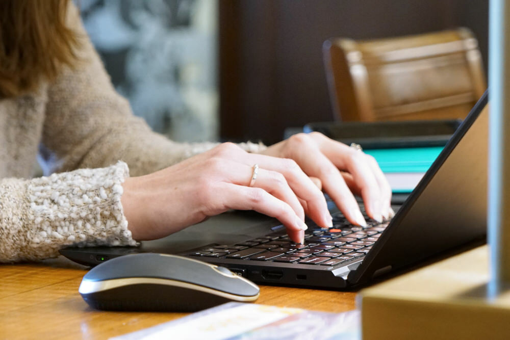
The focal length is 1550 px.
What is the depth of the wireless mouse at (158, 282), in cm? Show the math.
Edge pixels: (79, 284), (259, 288)
True size: about 11.0 cm
Size in the image = sqrt((259 - 79)^2 + (288 - 284)^2) = 180 px
Depth = focal length * true size / size in the image = 1550 * 11.0 / 180 = 94.7 cm
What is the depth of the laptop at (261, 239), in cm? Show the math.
Edge pixels: (62, 255), (487, 96)
True size: about 29.8 cm
Size in the image = sqrt((487 - 62)^2 + (255 - 96)^2) = 454 px
Depth = focal length * true size / size in the image = 1550 * 29.8 / 454 = 101.7 cm
